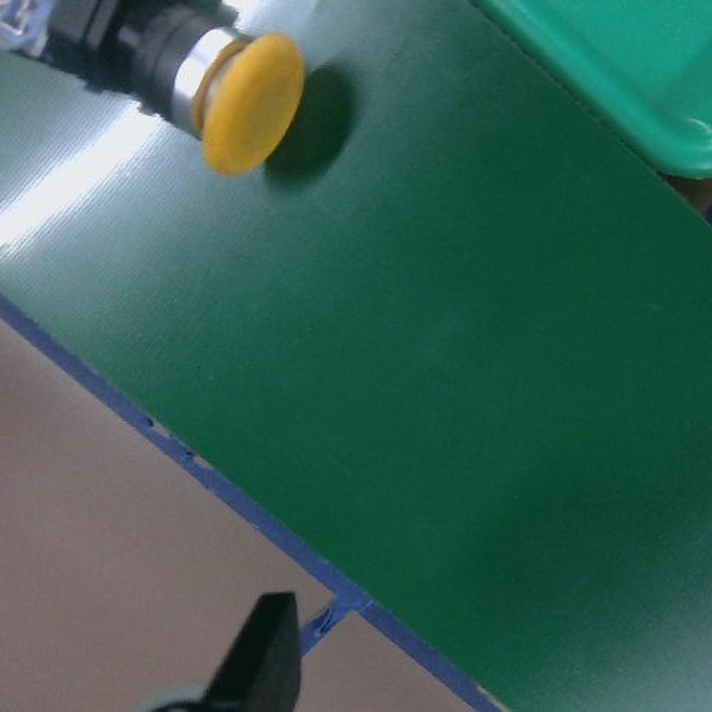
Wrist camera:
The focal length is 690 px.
### From the tips of the fingers, how far forward along the approach axis is the yellow button at column 257, row 95? [centimetres] Round it. Write numbers in words.
Two centimetres

### The yellow button at column 257, row 95 sits on which side of the fingers, left or right?
Left

